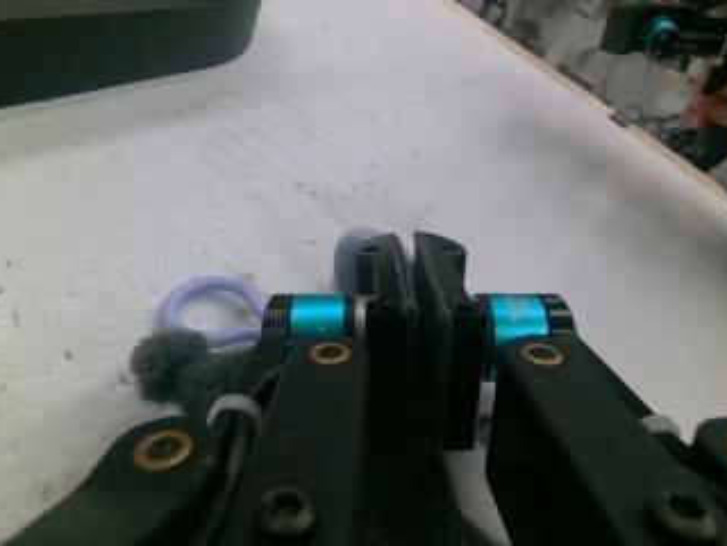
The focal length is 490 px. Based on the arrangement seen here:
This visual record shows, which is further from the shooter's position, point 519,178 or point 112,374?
point 519,178

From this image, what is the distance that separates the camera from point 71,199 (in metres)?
0.150

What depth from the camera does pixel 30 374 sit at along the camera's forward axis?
0.371ft

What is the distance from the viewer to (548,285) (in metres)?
0.224

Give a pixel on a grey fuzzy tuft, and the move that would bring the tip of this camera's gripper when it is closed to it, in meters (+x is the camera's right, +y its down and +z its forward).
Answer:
(164, 362), offset (-0.060, 0.016, 0.013)

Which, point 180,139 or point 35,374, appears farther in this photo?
point 180,139

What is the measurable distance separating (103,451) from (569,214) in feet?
0.839

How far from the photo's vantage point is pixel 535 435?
6.4 cm

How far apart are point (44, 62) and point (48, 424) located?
12.2 centimetres

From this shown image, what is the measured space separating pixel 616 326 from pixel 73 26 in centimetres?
24.6

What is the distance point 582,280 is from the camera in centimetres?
24.0

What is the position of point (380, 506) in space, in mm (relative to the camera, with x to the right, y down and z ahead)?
(4, 59, 125)

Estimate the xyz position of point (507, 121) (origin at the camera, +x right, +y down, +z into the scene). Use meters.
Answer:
(0.098, -0.103, 0.335)

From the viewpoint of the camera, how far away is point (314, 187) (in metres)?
0.202

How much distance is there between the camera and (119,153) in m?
0.170

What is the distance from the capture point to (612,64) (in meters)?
2.712

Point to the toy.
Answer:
[346,265]

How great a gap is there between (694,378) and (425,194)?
0.148 meters

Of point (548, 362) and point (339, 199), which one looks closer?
point (548, 362)
